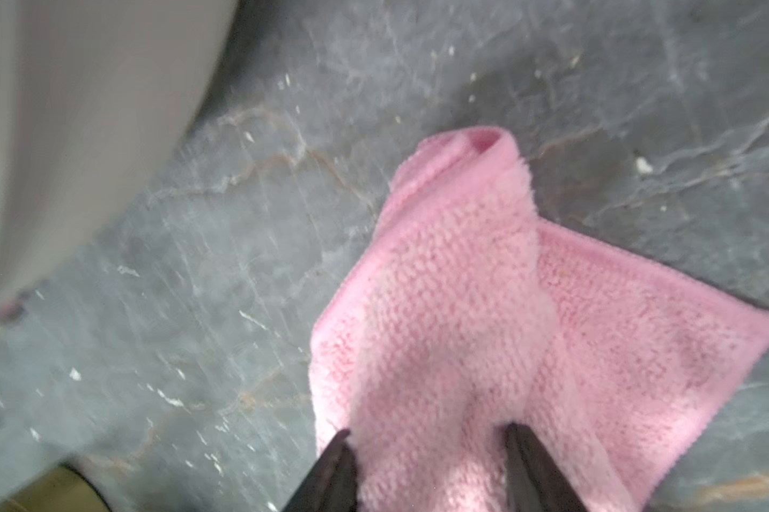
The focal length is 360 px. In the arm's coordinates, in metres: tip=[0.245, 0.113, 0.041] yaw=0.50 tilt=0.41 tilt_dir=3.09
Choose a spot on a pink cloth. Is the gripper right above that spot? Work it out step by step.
Pink cloth: at (635, 344)
Spot straight below the gripper: (473, 365)
Error right in the image: about 0.048 m
Error up in the image: about 0.021 m
Image right, in the arm's axes = (cos(yaw), sin(yaw)) = (cos(0.50), sin(0.50)) = (0.878, 0.479)
Image up, in the arm's axes = (-sin(yaw), cos(yaw)) = (-0.479, 0.878)
Move = error right * image right + error up * image up = 0.048 * (0.878, 0.479) + 0.021 * (-0.479, 0.878) = (0.032, 0.041) m
Goal = tip + move = (0.245, 0.113) + (0.032, 0.041) = (0.277, 0.154) m
Length of the move = sqrt(0.032^2 + 0.041^2) = 0.052 m
Lined up (within 0.02 m)? 0.052 >= 0.02, so no
